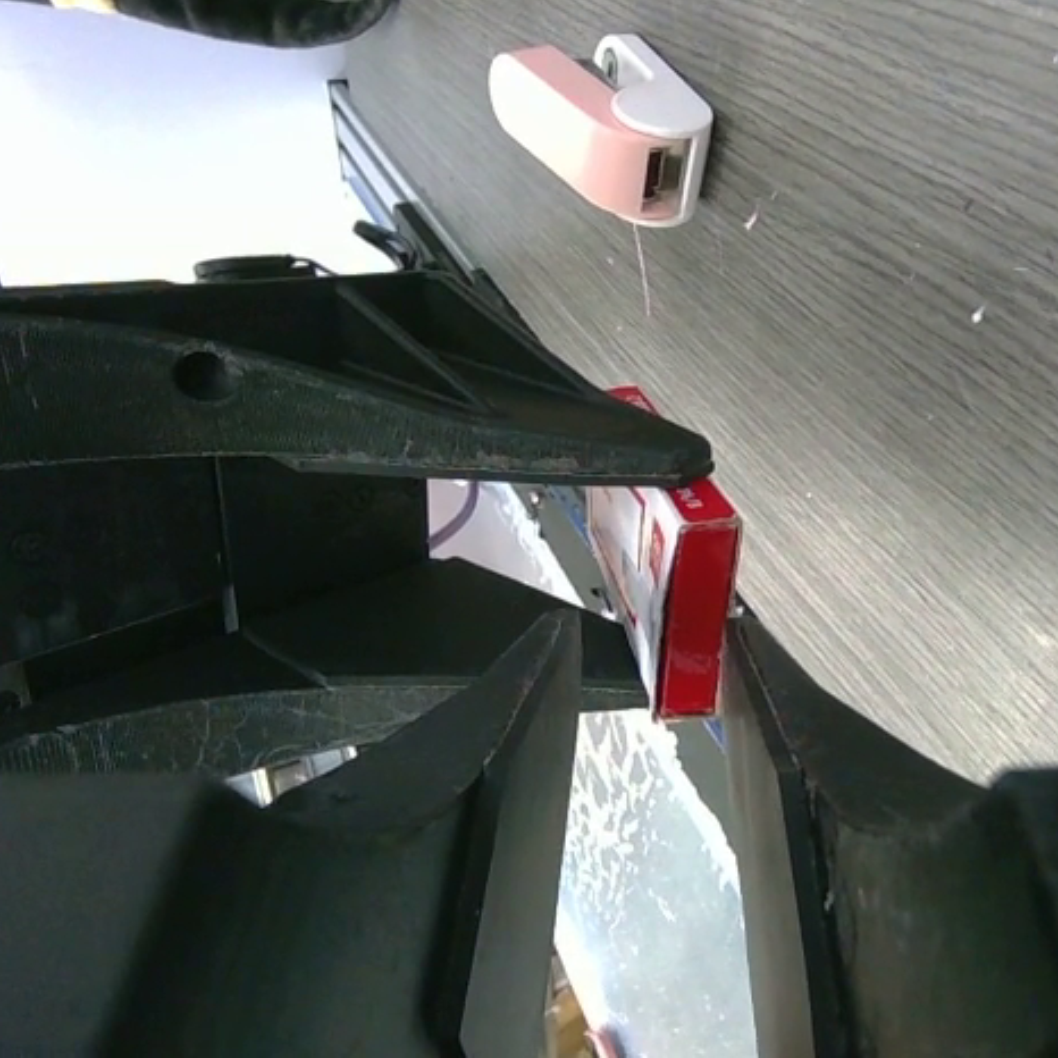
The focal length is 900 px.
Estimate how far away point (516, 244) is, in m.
0.393
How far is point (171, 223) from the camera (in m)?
0.692
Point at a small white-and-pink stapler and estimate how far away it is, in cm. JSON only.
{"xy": [616, 126], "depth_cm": 22.0}
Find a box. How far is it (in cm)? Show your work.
Position in the image: (666, 546)
Edges: (662, 491), (676, 716)
Size in pixels = √((676 - 662)² + (716 - 491)²) = 225 px
Real size ≈ 3.9 cm
Distance from the camera = focal length × real size / size in pixels = 900 × 3.9 / 225 = 15.6 cm
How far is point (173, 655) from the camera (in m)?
0.166
